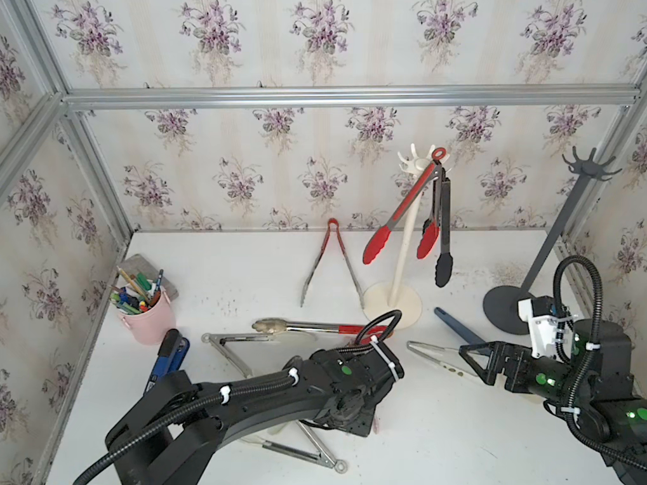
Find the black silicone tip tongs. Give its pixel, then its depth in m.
(444, 266), 0.877 m
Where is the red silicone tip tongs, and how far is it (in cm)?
(379, 237), 83.9 cm
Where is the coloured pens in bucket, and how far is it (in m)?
(137, 293), 0.976 m
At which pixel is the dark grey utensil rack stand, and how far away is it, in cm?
(501, 301), 110.0 cm
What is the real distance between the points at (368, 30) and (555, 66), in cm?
39.8
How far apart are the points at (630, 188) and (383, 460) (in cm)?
81.0
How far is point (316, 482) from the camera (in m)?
0.846
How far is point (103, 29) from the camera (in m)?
0.880
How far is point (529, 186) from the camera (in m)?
1.193
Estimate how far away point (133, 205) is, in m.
1.201
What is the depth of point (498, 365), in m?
0.663
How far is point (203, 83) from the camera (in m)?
0.973
